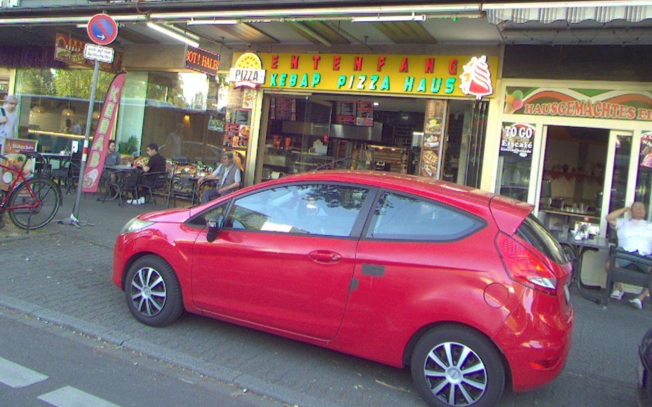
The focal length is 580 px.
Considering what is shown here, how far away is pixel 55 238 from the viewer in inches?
291

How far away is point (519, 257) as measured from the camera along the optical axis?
391cm

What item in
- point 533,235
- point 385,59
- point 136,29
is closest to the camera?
point 533,235

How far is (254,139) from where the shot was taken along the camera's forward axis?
36.6ft

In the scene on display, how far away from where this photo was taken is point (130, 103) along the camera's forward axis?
1284 centimetres

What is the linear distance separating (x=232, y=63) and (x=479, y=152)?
16.5ft

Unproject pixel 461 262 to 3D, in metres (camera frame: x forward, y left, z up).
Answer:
(3.91, -0.87, -0.36)

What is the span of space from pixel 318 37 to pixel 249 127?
2.42m

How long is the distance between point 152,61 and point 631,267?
9.52 meters

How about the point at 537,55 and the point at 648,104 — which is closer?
the point at 648,104

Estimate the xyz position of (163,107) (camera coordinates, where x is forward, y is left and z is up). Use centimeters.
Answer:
(1336, 383, 216)

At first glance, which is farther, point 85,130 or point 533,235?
point 85,130

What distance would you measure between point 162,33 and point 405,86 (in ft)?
16.3

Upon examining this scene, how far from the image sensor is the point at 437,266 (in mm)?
3960

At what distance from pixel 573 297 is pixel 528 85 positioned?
5494mm

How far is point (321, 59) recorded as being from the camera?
34.4ft

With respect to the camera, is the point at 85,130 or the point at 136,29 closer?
the point at 136,29

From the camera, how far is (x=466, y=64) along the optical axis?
947cm

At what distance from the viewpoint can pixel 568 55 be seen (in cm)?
892

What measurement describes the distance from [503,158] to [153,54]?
748cm

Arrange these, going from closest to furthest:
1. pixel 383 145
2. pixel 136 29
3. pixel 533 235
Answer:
1. pixel 533 235
2. pixel 136 29
3. pixel 383 145

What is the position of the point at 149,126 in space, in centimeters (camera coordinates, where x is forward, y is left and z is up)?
(1302, 406, 170)

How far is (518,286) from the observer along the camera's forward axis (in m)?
3.83
